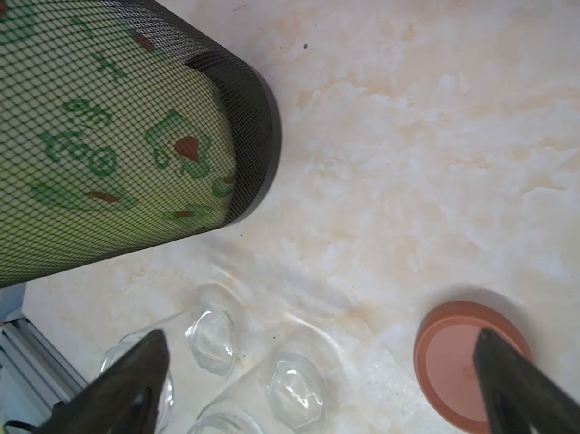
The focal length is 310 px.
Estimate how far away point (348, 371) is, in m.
0.28
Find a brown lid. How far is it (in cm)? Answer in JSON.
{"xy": [452, 325], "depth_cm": 23.1}
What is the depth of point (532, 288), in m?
0.23
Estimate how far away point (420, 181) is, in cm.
26.2
